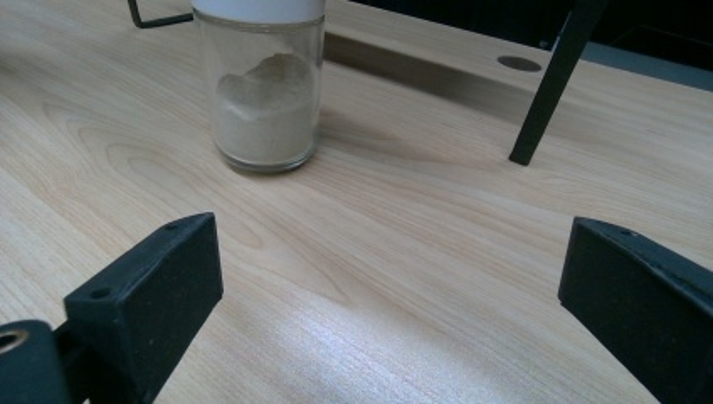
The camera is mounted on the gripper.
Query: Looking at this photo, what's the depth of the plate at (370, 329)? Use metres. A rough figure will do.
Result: I'd need a view that shows the plate, and this one doesn't.
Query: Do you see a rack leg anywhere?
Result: yes
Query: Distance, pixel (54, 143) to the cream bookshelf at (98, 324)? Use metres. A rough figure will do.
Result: I can't find the cream bookshelf in this picture.
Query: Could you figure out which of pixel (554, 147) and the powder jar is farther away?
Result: Pixel (554, 147) is deeper.
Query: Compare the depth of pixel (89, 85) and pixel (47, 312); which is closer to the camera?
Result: Pixel (47, 312) sits closer.
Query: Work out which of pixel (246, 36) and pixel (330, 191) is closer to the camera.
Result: Pretty sure it's pixel (246, 36).
